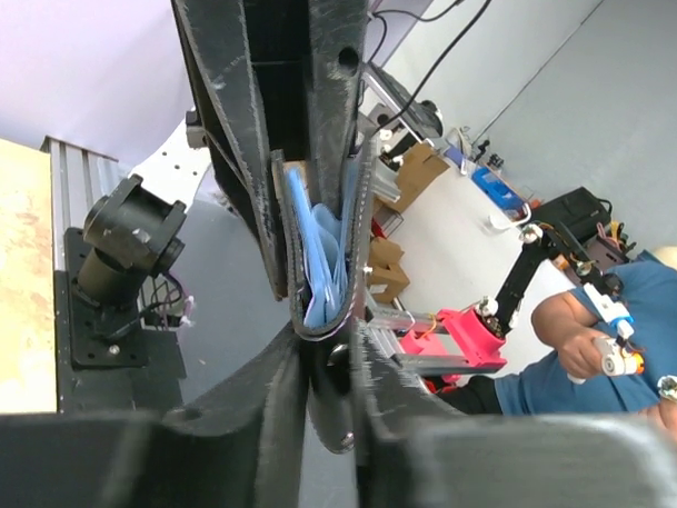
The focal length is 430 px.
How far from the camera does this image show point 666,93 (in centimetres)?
241.4

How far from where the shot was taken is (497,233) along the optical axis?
8.635ft

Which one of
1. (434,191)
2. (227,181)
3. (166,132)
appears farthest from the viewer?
(434,191)

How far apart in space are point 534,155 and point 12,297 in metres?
3.01

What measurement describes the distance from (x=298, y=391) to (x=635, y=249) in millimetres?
2791

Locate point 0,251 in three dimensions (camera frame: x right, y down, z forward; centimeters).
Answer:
(-35.5, -0.2, 46.1)

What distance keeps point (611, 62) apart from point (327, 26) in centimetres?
324.8

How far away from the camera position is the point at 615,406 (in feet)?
2.66

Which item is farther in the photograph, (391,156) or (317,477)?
(391,156)

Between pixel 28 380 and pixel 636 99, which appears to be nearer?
pixel 28 380

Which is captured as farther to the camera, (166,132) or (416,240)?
(416,240)

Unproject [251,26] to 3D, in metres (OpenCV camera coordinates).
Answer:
(-0.030, -0.078, 0.149)

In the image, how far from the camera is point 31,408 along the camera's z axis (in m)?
0.37

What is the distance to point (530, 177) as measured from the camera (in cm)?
283.9

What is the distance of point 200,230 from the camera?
70.7cm

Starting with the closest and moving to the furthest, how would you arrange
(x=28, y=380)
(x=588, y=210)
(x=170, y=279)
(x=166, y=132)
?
(x=28, y=380)
(x=170, y=279)
(x=166, y=132)
(x=588, y=210)

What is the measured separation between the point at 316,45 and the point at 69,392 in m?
0.40

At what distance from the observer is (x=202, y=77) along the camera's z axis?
0.460 ft

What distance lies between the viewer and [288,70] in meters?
0.16

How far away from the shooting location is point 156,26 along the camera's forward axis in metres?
0.59

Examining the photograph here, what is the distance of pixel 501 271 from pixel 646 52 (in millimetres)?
1585

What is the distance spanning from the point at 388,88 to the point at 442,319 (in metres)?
0.56

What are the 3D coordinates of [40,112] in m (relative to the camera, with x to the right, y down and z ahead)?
(-0.414, -0.196, 0.609)
